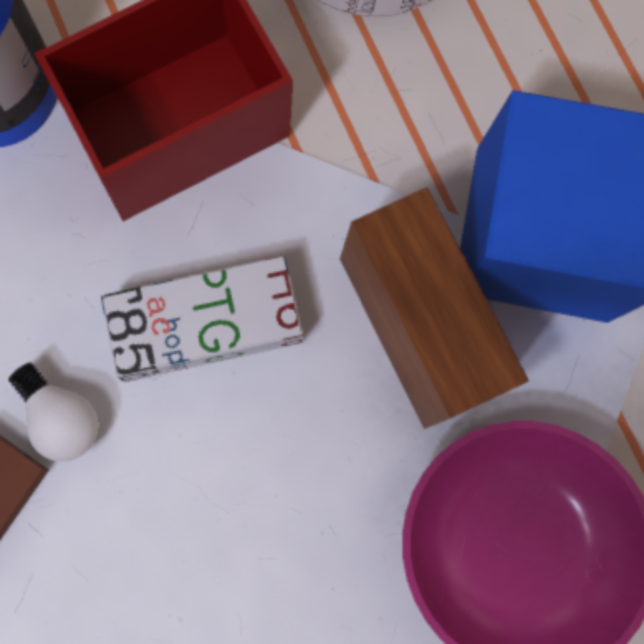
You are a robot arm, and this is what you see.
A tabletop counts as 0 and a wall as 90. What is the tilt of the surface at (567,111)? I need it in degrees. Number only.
1
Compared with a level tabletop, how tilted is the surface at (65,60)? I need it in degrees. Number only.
90
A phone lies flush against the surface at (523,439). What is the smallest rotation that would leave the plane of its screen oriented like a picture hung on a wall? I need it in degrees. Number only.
32
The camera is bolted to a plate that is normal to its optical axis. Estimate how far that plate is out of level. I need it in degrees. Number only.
10
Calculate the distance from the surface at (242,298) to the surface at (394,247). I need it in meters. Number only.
0.065
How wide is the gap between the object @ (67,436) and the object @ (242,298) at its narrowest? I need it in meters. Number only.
0.014
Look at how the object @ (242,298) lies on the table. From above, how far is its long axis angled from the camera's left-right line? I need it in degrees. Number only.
13
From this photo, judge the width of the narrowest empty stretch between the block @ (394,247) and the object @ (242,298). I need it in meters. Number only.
0.023
